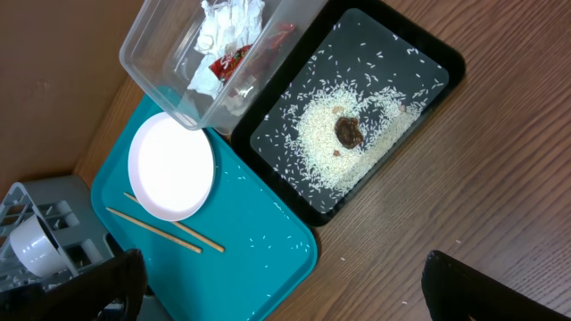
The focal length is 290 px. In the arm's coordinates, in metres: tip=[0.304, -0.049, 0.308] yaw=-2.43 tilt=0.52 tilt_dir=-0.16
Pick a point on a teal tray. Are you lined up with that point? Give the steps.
Teal tray: at (268, 241)
Spot straight below the gripper: (366, 177)
Error right in the image ≈ -0.145 m
Error up in the image ≈ -0.105 m
Image right, in the arm's axes = (cos(yaw), sin(yaw)) = (cos(-2.43), sin(-2.43)) = (-0.757, -0.653)
Image up, in the arm's axes = (-sin(yaw), cos(yaw)) = (0.653, -0.757)
Move = error right × image right + error up × image up = -0.145 × (-0.757, -0.653) + (-0.105) × (0.653, -0.757) = (0.041, 0.174) m
Goal = tip + move = (0.304, -0.049) + (0.041, 0.174) = (0.345, 0.125) m
Length of the move = √(0.041² + 0.174²) = 0.179 m
Lined up (within 0.02 m)? 0.179 ≥ 0.02, so no
